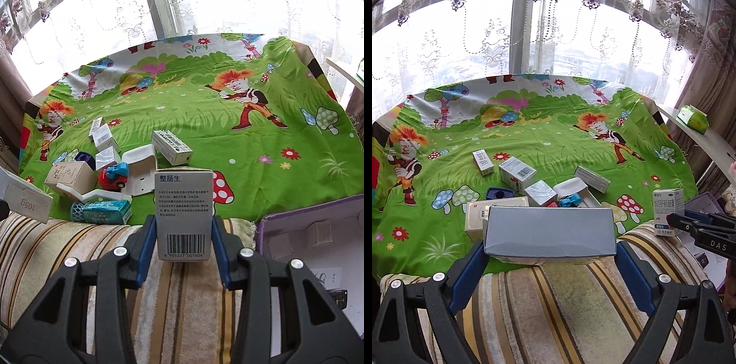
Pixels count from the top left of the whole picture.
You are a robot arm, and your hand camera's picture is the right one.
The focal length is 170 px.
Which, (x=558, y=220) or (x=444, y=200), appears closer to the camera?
(x=558, y=220)

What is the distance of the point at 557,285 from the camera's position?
164 mm

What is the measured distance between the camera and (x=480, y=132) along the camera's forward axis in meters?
0.47

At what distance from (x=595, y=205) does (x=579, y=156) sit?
159 mm

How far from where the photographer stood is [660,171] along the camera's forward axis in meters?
0.43

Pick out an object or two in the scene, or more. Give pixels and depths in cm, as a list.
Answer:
- wide grey box [551,230]: 10.5 cm
- striped cushion [554,302]: 14.3 cm

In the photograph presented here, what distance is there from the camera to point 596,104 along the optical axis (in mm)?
607

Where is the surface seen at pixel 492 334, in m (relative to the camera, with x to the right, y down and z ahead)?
(-0.058, 0.141, 0.105)

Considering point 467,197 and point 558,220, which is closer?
point 558,220

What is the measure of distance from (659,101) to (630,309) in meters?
0.98

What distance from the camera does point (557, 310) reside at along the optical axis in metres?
0.13

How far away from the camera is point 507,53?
516mm

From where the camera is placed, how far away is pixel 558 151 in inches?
17.10

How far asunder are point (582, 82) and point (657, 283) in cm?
75.1

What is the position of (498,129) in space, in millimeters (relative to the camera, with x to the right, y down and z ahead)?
(-169, -163, 493)

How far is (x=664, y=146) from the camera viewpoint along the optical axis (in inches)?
18.59

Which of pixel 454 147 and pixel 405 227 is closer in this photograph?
pixel 405 227

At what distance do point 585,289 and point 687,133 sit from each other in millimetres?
699
